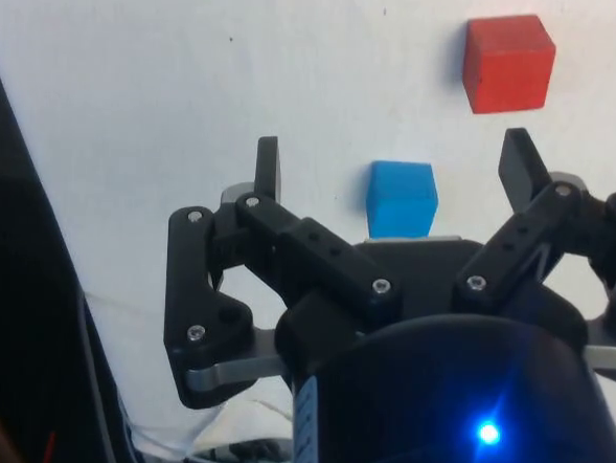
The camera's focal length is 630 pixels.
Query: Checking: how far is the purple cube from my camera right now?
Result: no purple cube visible
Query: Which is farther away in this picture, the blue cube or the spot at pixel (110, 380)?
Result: the spot at pixel (110, 380)
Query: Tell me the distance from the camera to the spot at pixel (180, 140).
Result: roughly 21.1 in
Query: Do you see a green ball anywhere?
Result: no
